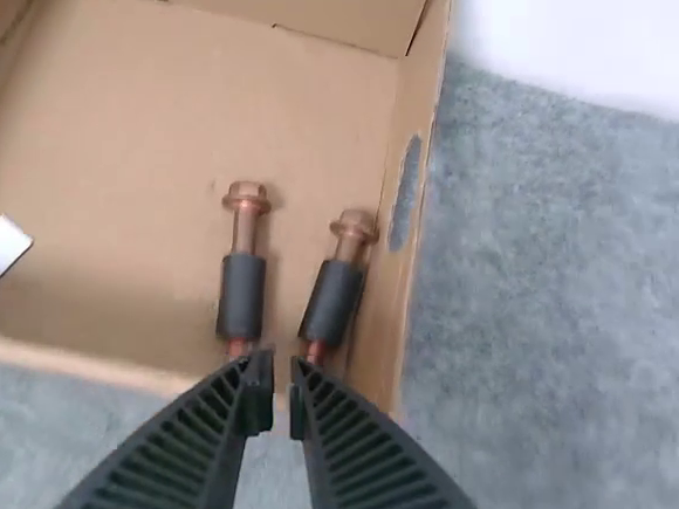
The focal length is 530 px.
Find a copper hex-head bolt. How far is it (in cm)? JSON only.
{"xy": [246, 199], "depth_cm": 22.2}
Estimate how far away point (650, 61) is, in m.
0.247
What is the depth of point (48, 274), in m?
0.217
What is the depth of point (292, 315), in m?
0.222
